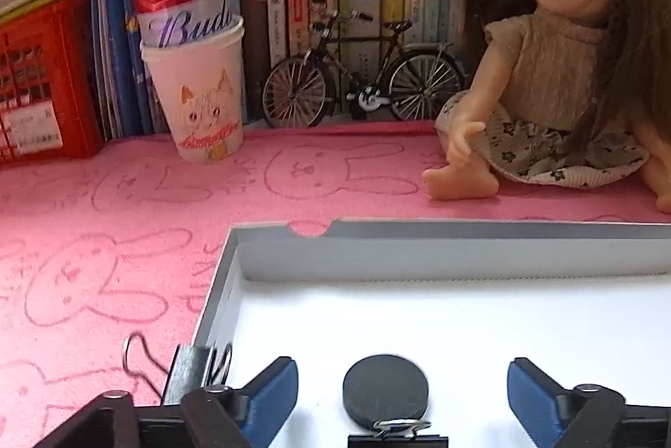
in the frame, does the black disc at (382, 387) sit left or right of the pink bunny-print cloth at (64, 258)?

right

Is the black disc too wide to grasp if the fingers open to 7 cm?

no

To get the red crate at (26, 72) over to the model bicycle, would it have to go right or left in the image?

right

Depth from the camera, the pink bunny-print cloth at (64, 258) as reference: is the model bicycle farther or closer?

farther

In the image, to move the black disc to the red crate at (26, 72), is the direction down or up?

up

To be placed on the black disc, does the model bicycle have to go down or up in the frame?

down

